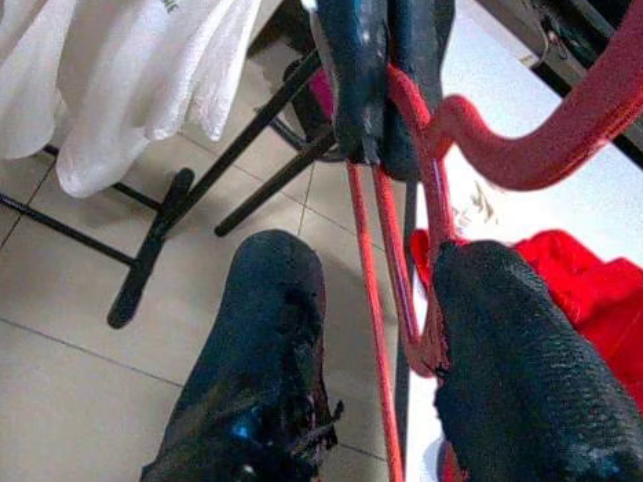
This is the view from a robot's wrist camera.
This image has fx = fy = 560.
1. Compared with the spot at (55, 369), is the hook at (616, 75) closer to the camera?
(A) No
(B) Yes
(B) Yes
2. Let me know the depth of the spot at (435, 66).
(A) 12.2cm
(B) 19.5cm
(A) 12.2cm
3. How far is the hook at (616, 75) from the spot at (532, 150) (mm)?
17mm
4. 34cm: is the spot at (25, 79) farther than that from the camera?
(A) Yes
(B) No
(A) Yes
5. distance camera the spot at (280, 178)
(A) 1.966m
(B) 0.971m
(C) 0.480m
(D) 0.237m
(B) 0.971m
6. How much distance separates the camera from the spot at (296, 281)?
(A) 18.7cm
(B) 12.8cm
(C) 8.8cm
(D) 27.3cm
(C) 8.8cm
